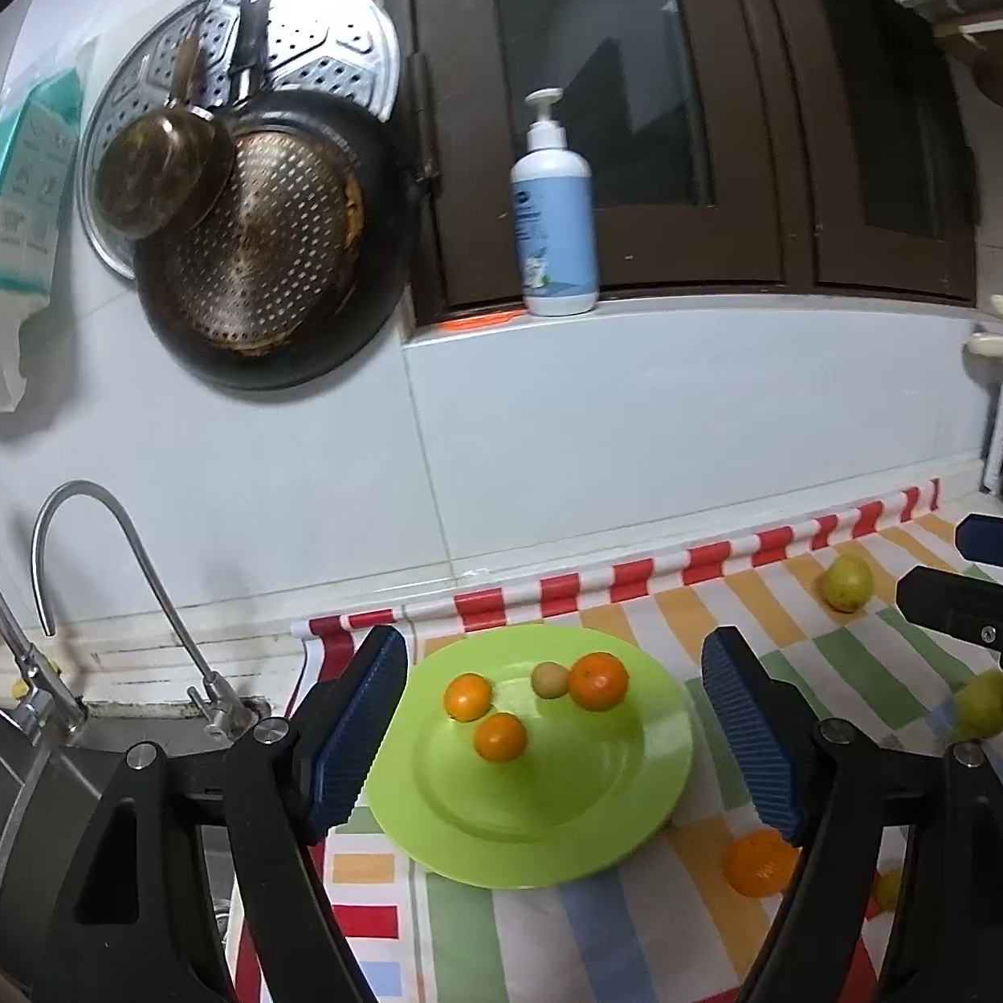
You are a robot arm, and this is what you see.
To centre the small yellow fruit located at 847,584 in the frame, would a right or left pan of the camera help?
right
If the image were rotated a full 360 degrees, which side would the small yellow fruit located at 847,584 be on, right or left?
right
